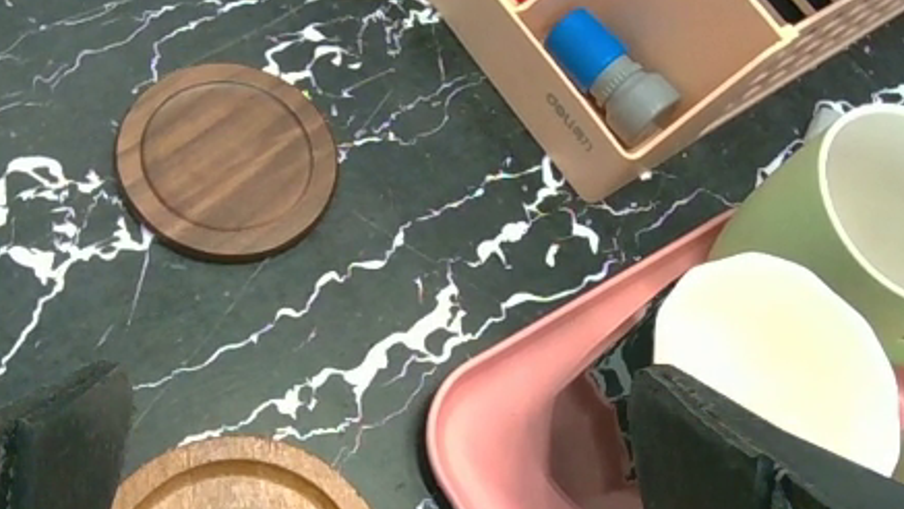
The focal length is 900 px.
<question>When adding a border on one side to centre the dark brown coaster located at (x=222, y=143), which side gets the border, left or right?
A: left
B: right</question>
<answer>A</answer>
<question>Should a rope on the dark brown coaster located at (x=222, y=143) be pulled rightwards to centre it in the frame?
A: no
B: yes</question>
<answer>B</answer>
